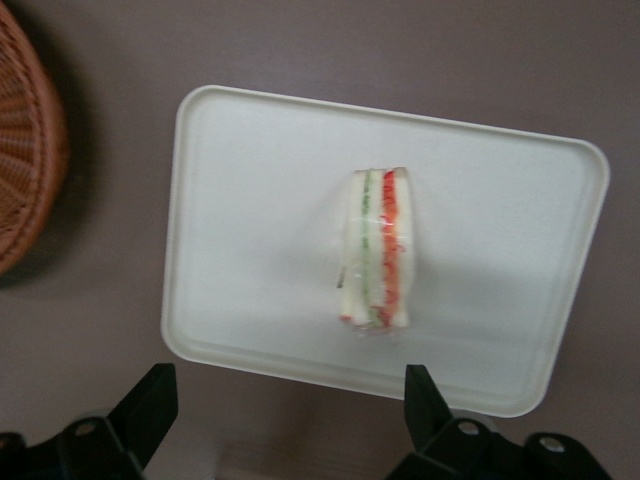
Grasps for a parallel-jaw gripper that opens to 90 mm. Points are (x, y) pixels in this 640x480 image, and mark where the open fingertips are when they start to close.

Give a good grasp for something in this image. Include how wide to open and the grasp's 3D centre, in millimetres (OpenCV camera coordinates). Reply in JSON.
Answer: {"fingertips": [[332, 255], [423, 258]], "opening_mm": 83, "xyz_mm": [51, 11, 357]}

